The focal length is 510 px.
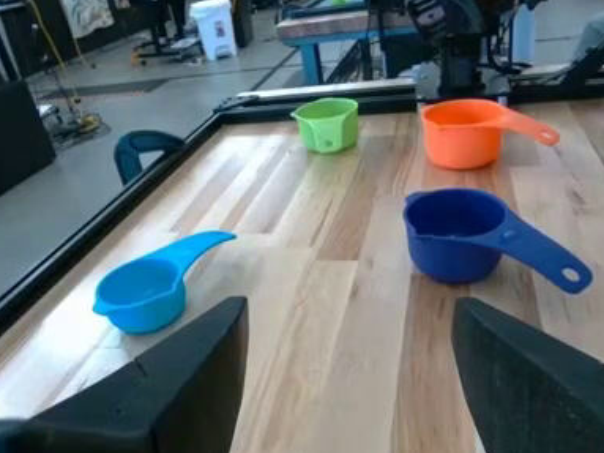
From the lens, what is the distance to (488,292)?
36.6cm

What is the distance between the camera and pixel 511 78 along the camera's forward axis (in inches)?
28.37

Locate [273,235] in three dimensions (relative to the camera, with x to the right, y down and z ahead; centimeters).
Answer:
(-2.7, 0.9, 49.0)

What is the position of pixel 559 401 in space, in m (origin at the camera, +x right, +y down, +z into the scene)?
(0.036, 0.024, 0.069)

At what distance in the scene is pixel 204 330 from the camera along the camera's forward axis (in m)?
0.09

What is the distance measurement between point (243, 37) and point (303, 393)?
553.1 cm

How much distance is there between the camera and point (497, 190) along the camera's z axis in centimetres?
49.5

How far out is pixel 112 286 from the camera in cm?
40.0

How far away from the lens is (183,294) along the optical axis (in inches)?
15.78

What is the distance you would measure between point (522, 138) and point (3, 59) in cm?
395.0

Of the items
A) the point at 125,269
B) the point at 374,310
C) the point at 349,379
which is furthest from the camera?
the point at 125,269

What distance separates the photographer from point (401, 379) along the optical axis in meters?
0.31

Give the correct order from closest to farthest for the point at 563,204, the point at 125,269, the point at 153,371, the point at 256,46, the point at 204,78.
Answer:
the point at 153,371
the point at 125,269
the point at 563,204
the point at 204,78
the point at 256,46

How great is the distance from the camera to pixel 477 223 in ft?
1.30

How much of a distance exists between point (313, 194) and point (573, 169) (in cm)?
26.5

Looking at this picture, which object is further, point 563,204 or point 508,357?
point 563,204

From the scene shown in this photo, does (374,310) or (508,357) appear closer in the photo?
(508,357)

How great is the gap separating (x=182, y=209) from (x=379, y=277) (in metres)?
0.27

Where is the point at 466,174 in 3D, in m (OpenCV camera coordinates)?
(0.174, -0.055, 0.538)

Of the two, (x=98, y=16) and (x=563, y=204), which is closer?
(x=563, y=204)

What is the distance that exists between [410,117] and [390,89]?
92mm

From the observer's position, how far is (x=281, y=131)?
759 millimetres

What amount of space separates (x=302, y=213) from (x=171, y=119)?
11.453 ft
